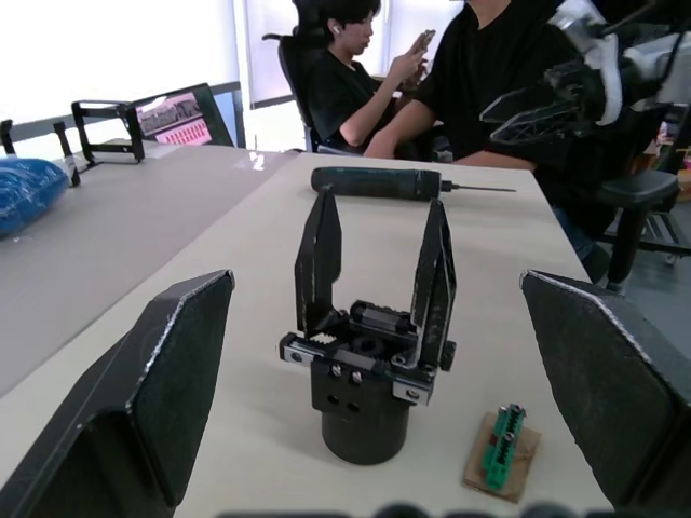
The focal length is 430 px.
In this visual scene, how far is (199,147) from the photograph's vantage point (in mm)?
818

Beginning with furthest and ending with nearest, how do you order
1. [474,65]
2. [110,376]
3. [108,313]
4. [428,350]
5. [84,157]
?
[474,65], [84,157], [108,313], [428,350], [110,376]

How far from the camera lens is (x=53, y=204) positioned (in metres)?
0.53

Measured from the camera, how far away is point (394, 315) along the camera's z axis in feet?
0.73

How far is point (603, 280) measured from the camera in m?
0.96

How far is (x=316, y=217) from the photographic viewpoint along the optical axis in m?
0.18

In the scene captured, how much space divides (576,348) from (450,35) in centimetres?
106.1

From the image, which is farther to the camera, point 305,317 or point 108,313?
point 108,313

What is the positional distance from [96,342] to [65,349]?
0.02m

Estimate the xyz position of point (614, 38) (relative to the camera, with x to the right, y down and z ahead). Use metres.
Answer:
(0.236, -0.193, 0.372)

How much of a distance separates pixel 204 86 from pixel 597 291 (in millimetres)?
1242

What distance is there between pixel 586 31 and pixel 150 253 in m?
0.46

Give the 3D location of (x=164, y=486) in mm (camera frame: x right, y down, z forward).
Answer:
(-28, 36, 66)

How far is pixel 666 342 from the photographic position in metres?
0.07

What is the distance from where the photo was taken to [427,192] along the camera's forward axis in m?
0.56

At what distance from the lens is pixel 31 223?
481 mm

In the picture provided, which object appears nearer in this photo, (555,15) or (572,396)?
(572,396)

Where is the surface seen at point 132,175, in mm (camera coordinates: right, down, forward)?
(-325, -125, 645)

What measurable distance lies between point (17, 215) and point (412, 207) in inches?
17.25

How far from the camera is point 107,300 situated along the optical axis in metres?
0.34

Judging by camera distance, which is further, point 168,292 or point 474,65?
point 474,65

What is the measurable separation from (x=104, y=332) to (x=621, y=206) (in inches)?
34.26

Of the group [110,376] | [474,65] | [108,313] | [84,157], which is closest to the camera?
[110,376]
